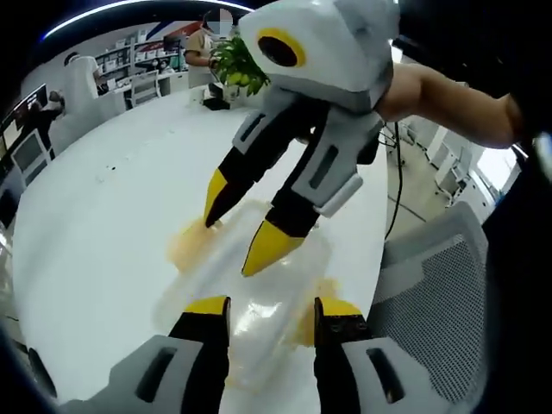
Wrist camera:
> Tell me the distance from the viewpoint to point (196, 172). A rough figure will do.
It's 33 cm away.
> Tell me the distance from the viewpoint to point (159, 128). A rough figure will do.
It's 45 cm away.
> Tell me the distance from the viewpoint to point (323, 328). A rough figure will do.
It's 8 cm away.
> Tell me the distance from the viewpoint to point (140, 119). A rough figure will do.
It's 52 cm away.
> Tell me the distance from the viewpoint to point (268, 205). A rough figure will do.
It's 30 cm away.
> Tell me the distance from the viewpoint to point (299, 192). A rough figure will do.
It's 10 cm away.
